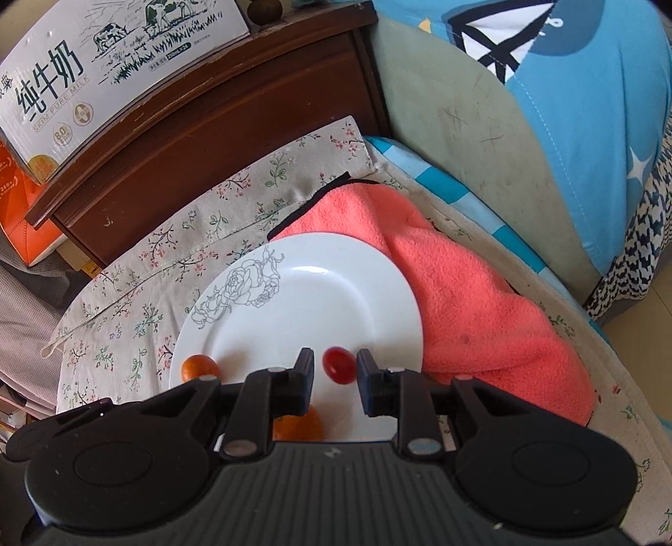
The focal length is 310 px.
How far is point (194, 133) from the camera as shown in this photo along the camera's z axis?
0.294m

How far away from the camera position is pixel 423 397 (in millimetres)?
79

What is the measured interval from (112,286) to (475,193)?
44.3 centimetres

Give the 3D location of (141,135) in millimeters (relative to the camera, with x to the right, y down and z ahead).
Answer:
(-207, -160, 267)

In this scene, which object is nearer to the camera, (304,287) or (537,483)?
(537,483)

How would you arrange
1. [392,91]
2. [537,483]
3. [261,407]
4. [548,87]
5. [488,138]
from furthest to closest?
[392,91]
[488,138]
[548,87]
[261,407]
[537,483]

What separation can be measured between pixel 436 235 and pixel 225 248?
22.2 cm

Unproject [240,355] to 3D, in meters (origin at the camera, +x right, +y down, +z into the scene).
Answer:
(-0.070, 0.056, 0.229)

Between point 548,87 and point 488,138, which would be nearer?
point 548,87

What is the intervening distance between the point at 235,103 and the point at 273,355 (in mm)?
262

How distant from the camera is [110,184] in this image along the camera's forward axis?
0.953ft

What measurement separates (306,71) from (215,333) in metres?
0.286

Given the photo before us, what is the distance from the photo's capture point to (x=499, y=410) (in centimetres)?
7.1

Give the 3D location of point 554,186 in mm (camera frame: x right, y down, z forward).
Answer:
(146, -63, 160)

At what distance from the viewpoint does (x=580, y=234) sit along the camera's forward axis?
157 mm

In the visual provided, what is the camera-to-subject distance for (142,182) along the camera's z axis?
1.010 ft

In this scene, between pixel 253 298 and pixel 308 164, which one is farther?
pixel 308 164

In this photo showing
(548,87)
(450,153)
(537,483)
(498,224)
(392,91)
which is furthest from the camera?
(392,91)

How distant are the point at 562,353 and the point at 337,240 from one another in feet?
0.579

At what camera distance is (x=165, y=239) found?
0.330 metres

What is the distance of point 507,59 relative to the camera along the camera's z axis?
13.3 cm

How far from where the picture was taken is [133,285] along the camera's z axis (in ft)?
1.133

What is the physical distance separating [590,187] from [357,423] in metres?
0.196
